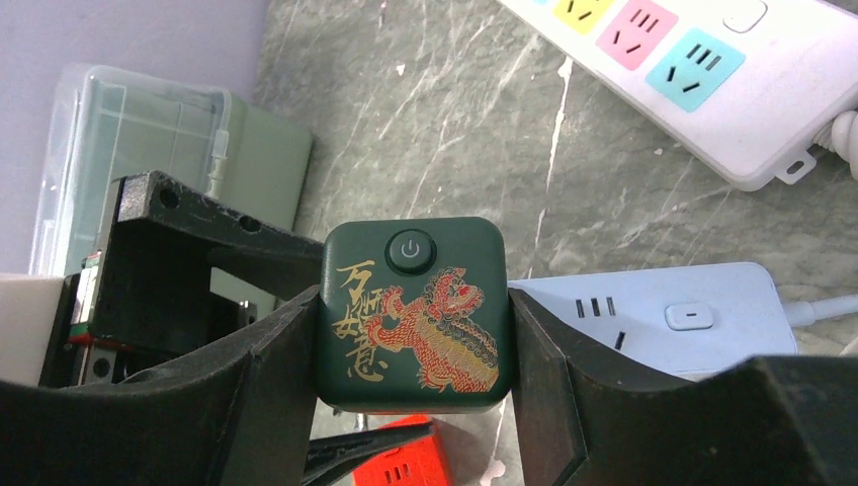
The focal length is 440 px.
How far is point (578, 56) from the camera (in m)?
0.268
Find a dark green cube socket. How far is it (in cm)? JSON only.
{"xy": [410, 314], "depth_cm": 12.4}
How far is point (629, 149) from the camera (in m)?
0.272
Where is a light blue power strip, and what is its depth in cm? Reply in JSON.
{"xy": [688, 314], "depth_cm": 16.5}
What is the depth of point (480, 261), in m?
0.128
